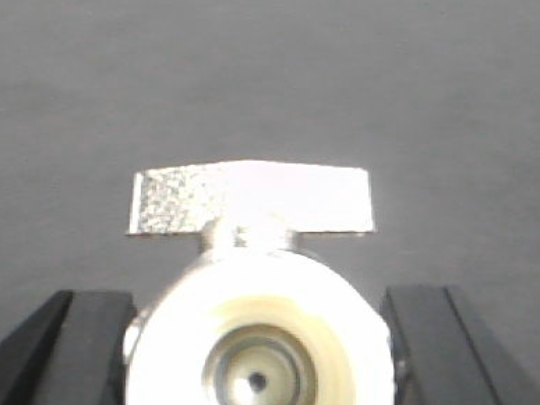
Next, the distance between the point at (426,302) and the point at (165,183). Use centimetres. Straight line: 7.6 cm.
Find a silver valve and give the pixel. (258,367)
Where along the depth axis is the point at (443,363), counting from the camera (centimetres)? The point at (443,363) sits about 9.8 cm away.
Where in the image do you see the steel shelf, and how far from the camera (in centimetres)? I don't see the steel shelf anywhere in the frame.
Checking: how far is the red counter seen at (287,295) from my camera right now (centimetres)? No red counter in view, so I can't say.
